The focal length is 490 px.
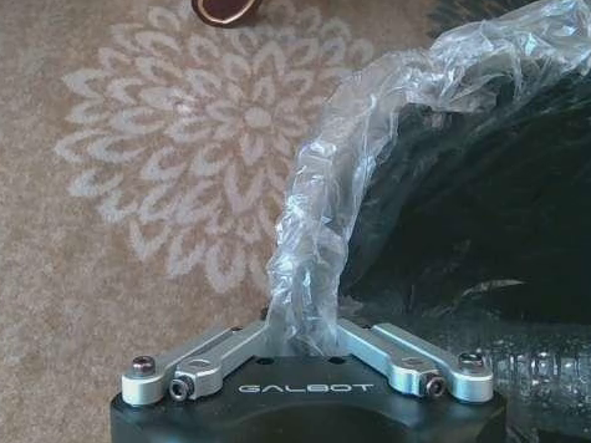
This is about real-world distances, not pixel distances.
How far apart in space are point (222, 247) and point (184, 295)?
0.06 metres

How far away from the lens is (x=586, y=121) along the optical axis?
0.710 feet

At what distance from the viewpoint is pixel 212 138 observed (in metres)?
0.56

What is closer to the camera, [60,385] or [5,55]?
[60,385]

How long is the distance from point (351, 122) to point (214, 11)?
21.20 inches

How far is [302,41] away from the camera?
0.67 m

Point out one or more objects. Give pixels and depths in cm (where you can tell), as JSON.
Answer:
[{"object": "crinkled liner", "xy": [362, 146], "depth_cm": 16.5}, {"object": "clear plastic bottle", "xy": [574, 386]}]

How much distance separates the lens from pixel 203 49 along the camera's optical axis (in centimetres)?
62.2

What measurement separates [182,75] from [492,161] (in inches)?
18.12

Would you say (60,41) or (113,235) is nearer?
(113,235)

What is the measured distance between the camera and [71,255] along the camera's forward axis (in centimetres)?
46.7

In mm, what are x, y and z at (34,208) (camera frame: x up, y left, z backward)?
(13, 265, -479)

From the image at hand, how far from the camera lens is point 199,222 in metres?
0.51

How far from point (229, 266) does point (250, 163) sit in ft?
0.42

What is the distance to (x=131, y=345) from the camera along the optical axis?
0.45 m

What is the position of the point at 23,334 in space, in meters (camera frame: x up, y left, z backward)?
(-0.101, 0.244, -0.427)

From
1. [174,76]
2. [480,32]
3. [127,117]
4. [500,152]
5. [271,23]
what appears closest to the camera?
[480,32]

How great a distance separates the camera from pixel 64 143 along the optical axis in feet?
1.70
